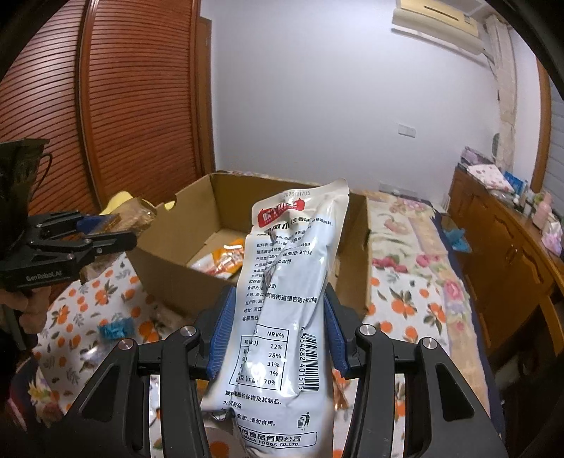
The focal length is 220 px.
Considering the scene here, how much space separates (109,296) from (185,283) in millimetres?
216

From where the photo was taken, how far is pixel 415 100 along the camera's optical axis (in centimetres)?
133.9

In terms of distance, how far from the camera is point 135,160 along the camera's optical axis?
79.7 cm

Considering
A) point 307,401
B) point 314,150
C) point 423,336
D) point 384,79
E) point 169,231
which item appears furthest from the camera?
point 314,150

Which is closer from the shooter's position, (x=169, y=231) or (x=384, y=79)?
(x=169, y=231)

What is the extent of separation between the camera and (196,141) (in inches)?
45.88

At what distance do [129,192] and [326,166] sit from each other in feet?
5.590

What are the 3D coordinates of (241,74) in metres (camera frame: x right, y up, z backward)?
(-0.338, 1.547, -1.692)

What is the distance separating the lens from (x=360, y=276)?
0.699ft

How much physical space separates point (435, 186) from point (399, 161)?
0.461 metres

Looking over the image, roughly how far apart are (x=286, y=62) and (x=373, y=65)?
0.772 m

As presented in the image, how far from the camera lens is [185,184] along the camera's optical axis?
3.872 ft

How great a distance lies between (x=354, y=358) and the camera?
6.3 cm

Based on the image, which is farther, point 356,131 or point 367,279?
point 356,131

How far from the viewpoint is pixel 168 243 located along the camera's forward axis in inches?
12.80

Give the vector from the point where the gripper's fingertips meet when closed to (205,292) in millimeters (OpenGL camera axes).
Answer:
(-75, -26, -82)

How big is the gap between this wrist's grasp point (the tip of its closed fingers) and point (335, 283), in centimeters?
23.5

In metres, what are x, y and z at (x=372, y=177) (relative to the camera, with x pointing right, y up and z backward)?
(0.912, 0.537, -1.888)

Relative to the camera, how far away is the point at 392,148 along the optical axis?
5.453 feet

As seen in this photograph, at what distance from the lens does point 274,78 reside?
5.386ft

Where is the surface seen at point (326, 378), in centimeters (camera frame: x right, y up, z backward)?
(2.3, -6.5, -8.0)

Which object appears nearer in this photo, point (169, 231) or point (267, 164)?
point (169, 231)

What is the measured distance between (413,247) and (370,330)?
967mm

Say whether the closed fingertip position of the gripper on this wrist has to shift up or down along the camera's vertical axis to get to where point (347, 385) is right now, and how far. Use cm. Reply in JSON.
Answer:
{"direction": "down", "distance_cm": 14.2}

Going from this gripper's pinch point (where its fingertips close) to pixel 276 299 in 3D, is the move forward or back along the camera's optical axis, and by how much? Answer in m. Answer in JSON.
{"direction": "back", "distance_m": 0.028}

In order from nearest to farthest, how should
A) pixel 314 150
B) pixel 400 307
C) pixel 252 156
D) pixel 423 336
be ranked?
1. pixel 423 336
2. pixel 400 307
3. pixel 314 150
4. pixel 252 156

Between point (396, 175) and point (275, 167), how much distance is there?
1.208 meters
